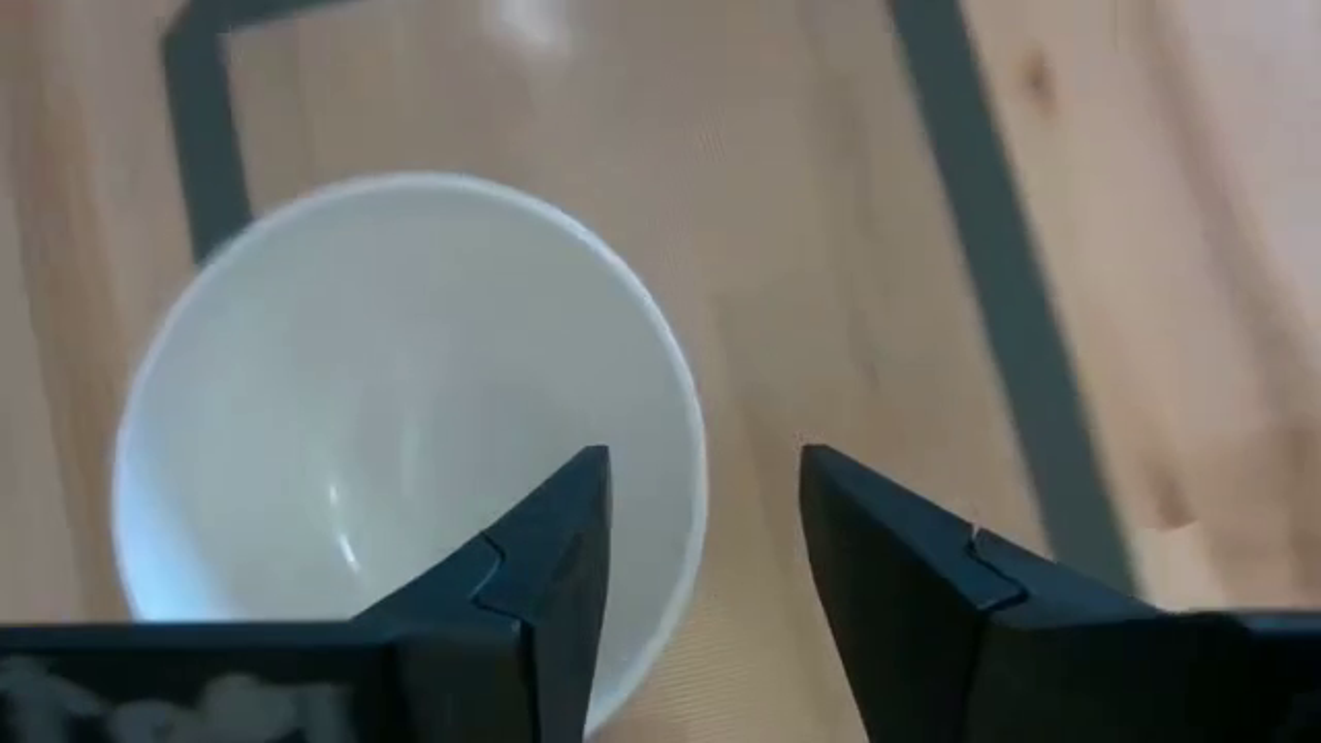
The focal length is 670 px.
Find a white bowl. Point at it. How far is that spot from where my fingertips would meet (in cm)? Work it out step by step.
Where the fingertips would meet: pixel (722, 481), depth ≈ 10.9 cm
White bowl: pixel (415, 339), depth ≈ 21.7 cm
Forward = object depth - fingertip depth = 21.7 - 10.9 = 10.8 cm
Right of the fingertips ≈ -8.9 cm
Down from the fingertips ≈ -2.8 cm
Straight-line distance = √(forward² + right² + down²) = √(10.8² + (-8.9)² + (-2.8)²) = 14.3 cm
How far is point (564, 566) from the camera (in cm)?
6.9
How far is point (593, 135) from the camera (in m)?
0.24
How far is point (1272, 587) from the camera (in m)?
0.21
